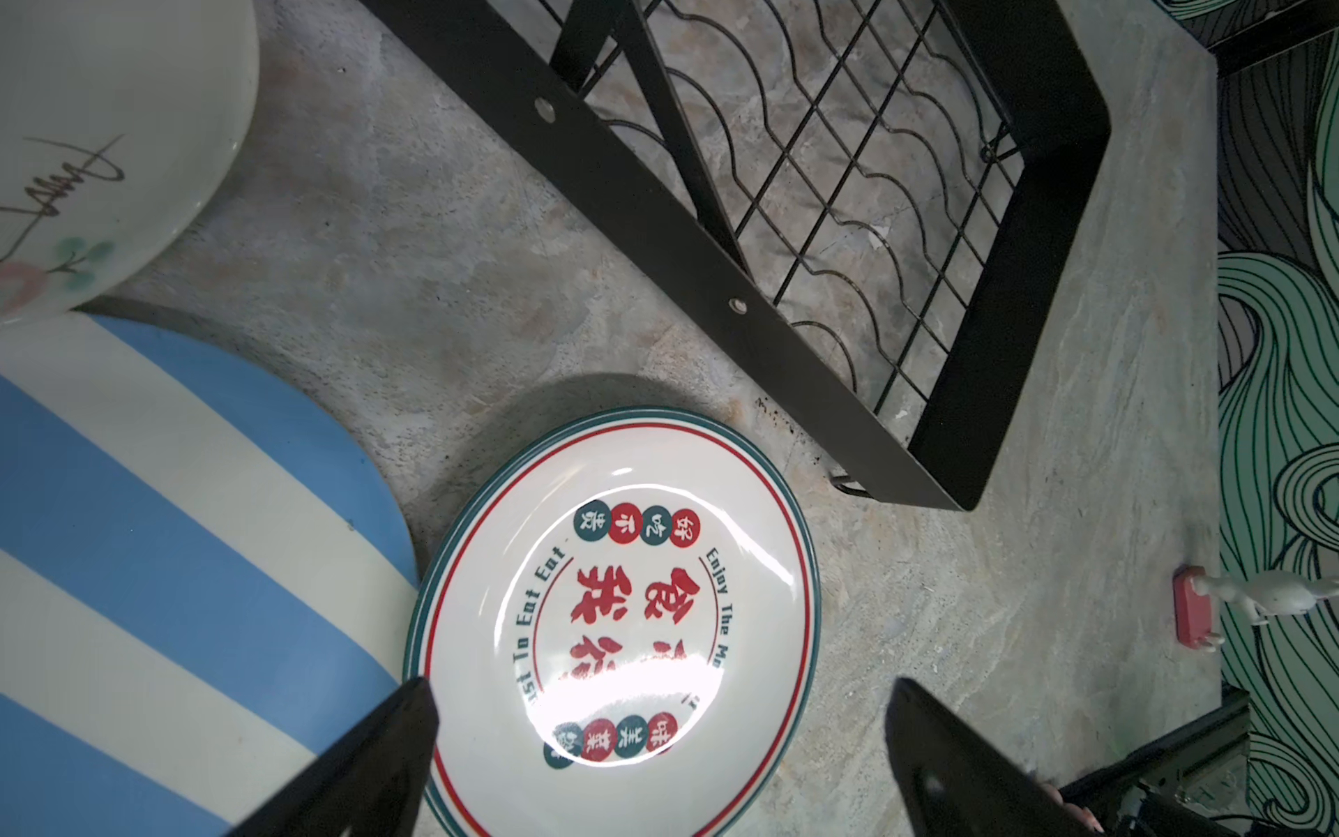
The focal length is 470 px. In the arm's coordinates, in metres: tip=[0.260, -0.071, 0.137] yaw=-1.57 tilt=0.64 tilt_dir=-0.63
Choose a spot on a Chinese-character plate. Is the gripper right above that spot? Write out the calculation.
Chinese-character plate: at (616, 602)
Where the gripper would land: (539, 561)
Offset right in the picture ≈ 0.036 m
Offset up in the picture ≈ -0.022 m
Picture right, in the arm's axes = (cos(yaw), sin(yaw)) = (cos(-1.57), sin(-1.57)) = (0.001, -1.000)
Picture up, in the arm's axes = (-sin(yaw), cos(yaw)) = (1.000, 0.001)
Move = offset right × picture right + offset up × picture up = 0.036 × (0.001, -1.000) + (-0.022) × (1.000, 0.001) = (-0.022, -0.036) m
New position = tip + move = (0.260, -0.071) + (-0.022, -0.036) = (0.238, -0.107) m
Distance to move = √((-0.022)² + (-0.036)²) = 0.042 m
Lined up (within 0.02 m)? 0.042 ≥ 0.02, so no
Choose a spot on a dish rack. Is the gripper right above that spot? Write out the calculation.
Dish rack: at (797, 347)
Where the gripper would land: (539, 561)
Offset right in the picture ≈ 0.090 m
Offset up in the picture ≈ 0.085 m
Picture right, in the arm's axes = (cos(yaw), sin(yaw)) = (cos(-1.57), sin(-1.57)) = (0.001, -1.000)
Picture up, in the arm's axes = (-sin(yaw), cos(yaw)) = (1.000, 0.001)
Move = offset right × picture right + offset up × picture up = 0.090 × (0.001, -1.000) + 0.085 × (1.000, 0.001) = (0.085, -0.090) m
New position = tip + move = (0.260, -0.071) + (0.085, -0.090) = (0.345, -0.161) m
Distance to move = √(0.085² + (-0.090)²) = 0.124 m
Lined up (within 0.02 m)? 0.124 ≥ 0.02, so no
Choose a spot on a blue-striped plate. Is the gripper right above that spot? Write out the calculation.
Blue-striped plate: at (145, 543)
Where the gripper would land: (539, 561)
Offset right in the picture ≈ -0.131 m
Offset up in the picture ≈ 0.018 m
Picture right, in the arm's axes = (cos(yaw), sin(yaw)) = (cos(-1.57), sin(-1.57)) = (0.001, -1.000)
Picture up, in the arm's axes = (-sin(yaw), cos(yaw)) = (1.000, 0.001)
Move = offset right × picture right + offset up × picture up = -0.131 × (0.001, -1.000) + 0.018 × (1.000, 0.001) = (0.018, 0.131) m
New position = tip + move = (0.260, -0.071) + (0.018, 0.131) = (0.278, 0.060) m
Distance to move = √(0.018² + 0.131²) = 0.132 m
Lined up (within 0.02 m)? 0.132 ≥ 0.02, so no
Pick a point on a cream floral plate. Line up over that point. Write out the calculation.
Cream floral plate: at (109, 145)
Where the gripper would land: (539, 561)
Offset right in the picture ≈ -0.140 m
Offset up in the picture ≈ 0.138 m
Picture right, in the arm's axes = (cos(yaw), sin(yaw)) = (cos(-1.57), sin(-1.57)) = (0.001, -1.000)
Picture up, in the arm's axes = (-sin(yaw), cos(yaw)) = (1.000, 0.001)
Move = offset right × picture right + offset up × picture up = -0.140 × (0.001, -1.000) + 0.138 × (1.000, 0.001) = (0.138, 0.140) m
New position = tip + move = (0.260, -0.071) + (0.138, 0.140) = (0.398, 0.069) m
Distance to move = √(0.138² + 0.140²) = 0.197 m
Lined up before the move (within 0.02 m)? 0.197 ≥ 0.02, so no
